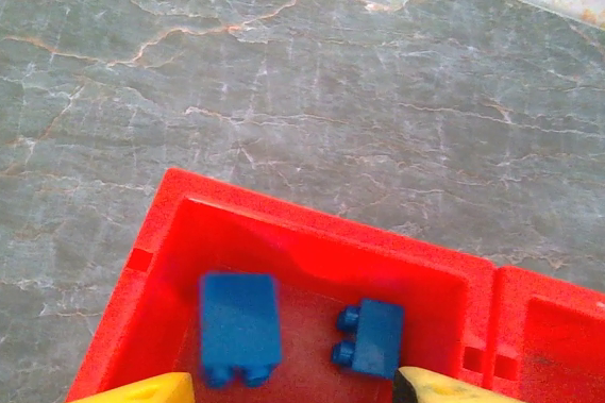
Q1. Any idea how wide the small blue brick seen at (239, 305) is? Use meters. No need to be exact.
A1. 0.03 meters.

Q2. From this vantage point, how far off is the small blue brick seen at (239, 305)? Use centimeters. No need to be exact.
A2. 18 centimeters.

